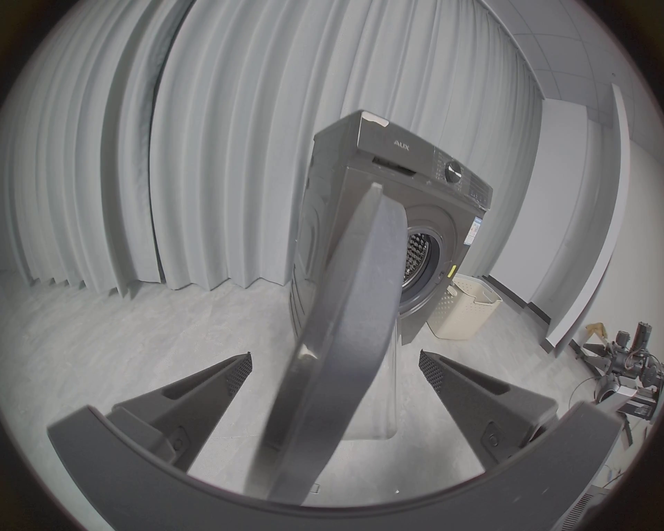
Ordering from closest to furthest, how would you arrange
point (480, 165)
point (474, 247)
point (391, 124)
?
point (391, 124), point (480, 165), point (474, 247)

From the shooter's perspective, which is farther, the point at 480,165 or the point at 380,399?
the point at 480,165

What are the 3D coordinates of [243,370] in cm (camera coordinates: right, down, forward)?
(-5.1, 6.2, 8.9)

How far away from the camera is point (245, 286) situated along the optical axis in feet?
3.220

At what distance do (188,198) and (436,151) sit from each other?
0.956 metres

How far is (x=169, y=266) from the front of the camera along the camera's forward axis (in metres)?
0.732

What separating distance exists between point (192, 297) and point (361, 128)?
106.3cm

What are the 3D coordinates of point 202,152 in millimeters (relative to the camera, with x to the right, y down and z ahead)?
(-531, -463, 562)

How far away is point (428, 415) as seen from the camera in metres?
0.543

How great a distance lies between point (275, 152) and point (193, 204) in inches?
17.50

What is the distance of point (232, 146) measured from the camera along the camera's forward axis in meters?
0.638

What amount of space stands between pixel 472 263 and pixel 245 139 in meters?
2.385

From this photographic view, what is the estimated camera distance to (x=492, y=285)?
1.991 metres

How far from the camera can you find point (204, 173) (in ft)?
2.031

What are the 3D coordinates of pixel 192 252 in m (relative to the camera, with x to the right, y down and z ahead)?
(-0.718, -0.065, 0.783)

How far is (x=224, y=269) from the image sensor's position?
0.942 meters

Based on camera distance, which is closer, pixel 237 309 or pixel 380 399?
pixel 380 399

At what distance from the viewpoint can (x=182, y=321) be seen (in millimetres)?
675

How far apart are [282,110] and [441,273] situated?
38.19 inches

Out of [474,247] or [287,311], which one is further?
[474,247]

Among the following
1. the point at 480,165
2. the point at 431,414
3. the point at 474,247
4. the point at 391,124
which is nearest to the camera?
the point at 391,124

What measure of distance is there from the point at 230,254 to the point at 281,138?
639mm

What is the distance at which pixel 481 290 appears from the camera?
1011 millimetres
